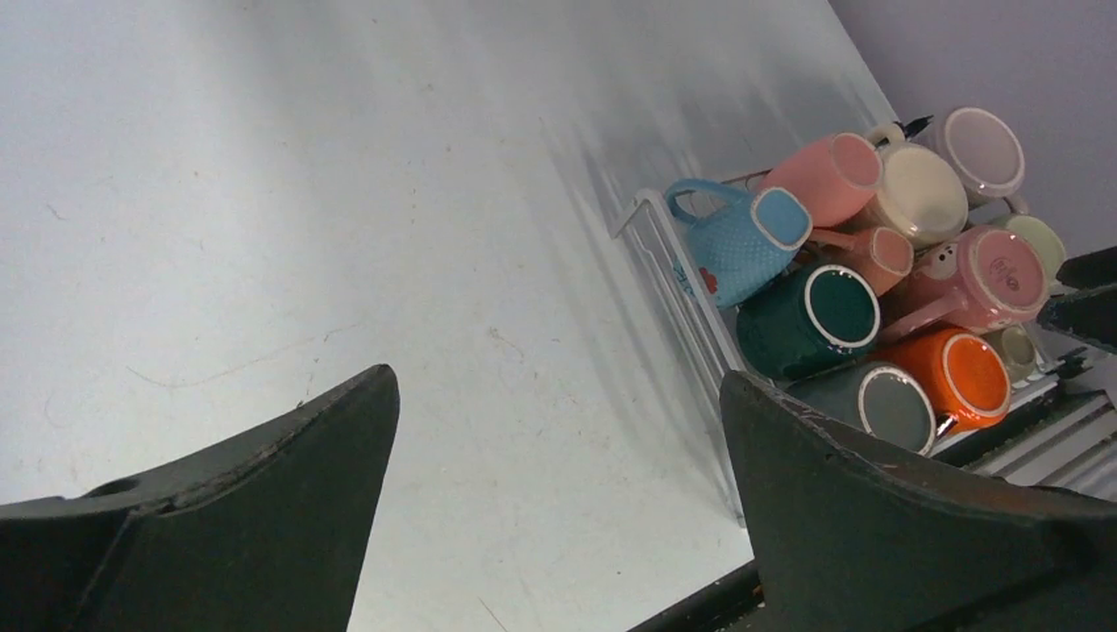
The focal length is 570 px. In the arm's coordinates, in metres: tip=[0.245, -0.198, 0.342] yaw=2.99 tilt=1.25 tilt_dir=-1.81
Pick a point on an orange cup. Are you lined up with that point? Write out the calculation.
Orange cup: pixel (947, 358)
Going straight down, the gripper lands at: (453, 481)
Offset right in the image ≈ 0.377 m
Offset up in the image ≈ 0.089 m
Image right, in the arm's axes = (cos(yaw), sin(yaw)) = (cos(2.99), sin(2.99)) = (-0.989, 0.151)
Image up, in the arm's axes = (-sin(yaw), cos(yaw)) = (-0.151, -0.989)
Move = offset right × image right + offset up × image up = 0.377 × (-0.989, 0.151) + 0.089 × (-0.151, -0.989) = (-0.386, -0.031) m
Goal = tip + move = (0.245, -0.198) + (-0.386, -0.031) = (-0.141, -0.229) m
Distance to move = √((-0.386)² + (-0.031)²) = 0.387 m
Lined up (within 0.02 m)? 0.387 ≥ 0.02, so no
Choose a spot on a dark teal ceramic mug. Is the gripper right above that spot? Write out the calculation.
Dark teal ceramic mug: pixel (808, 323)
Going straight down, the gripper lands at: (453, 481)
Offset right in the image ≈ 0.252 m
Offset up in the image ≈ 0.110 m
Image right, in the arm's axes = (cos(yaw), sin(yaw)) = (cos(2.99), sin(2.99)) = (-0.989, 0.151)
Image up, in the arm's axes = (-sin(yaw), cos(yaw)) = (-0.151, -0.989)
Move = offset right × image right + offset up × image up = 0.252 × (-0.989, 0.151) + 0.110 × (-0.151, -0.989) = (-0.266, -0.071) m
Goal = tip + move = (0.245, -0.198) + (-0.266, -0.071) = (-0.021, -0.269) m
Distance to move = √((-0.266)² + (-0.071)²) = 0.275 m
Lined up (within 0.02 m)? 0.275 ≥ 0.02, so no
